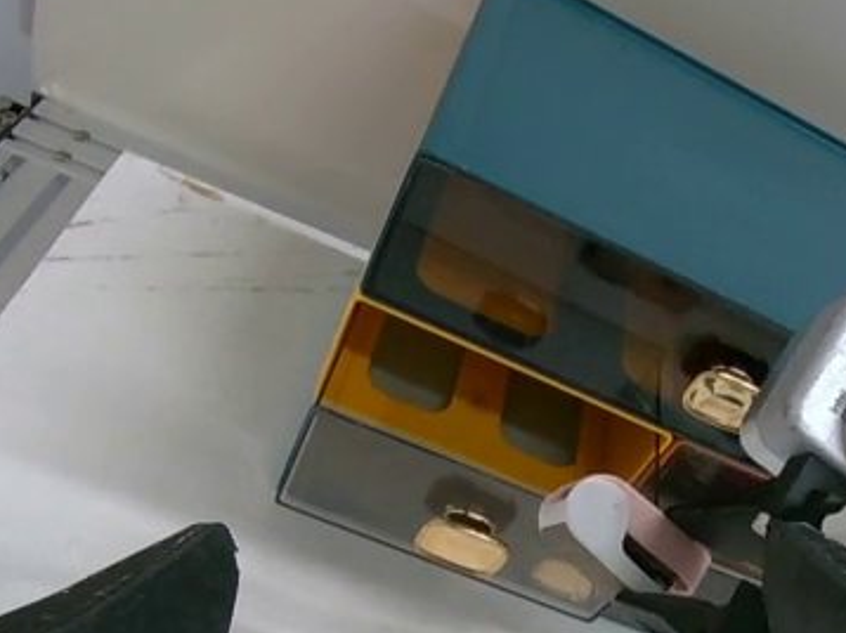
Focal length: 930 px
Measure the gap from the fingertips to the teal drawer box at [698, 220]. 304 millimetres, roughly.
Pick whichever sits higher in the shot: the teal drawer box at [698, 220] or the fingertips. The teal drawer box at [698, 220] is higher in the shot.
